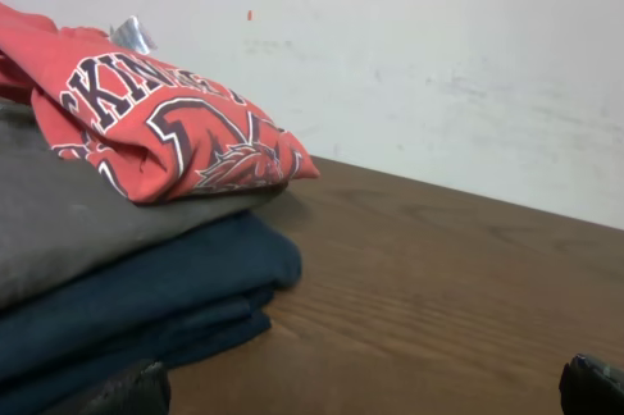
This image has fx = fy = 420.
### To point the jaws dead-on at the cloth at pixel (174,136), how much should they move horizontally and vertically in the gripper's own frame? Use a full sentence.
Lining the jaws up with the cloth at pixel (174,136) requires a translation of 115 millimeters left and 14 millimeters up.

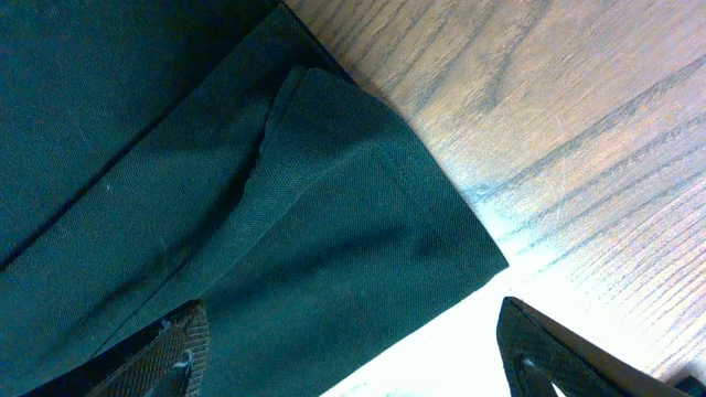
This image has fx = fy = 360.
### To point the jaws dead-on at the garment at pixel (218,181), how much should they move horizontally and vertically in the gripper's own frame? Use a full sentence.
Lining the jaws up with the garment at pixel (218,181) requires a translation of 57 millimeters left and 13 millimeters up.

